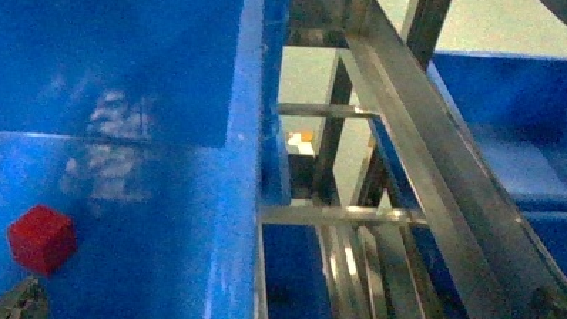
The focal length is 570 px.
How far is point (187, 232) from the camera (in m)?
0.491
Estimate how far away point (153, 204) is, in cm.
51.9
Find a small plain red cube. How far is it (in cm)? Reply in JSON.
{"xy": [42, 237], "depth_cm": 42.7}
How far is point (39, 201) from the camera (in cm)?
51.3
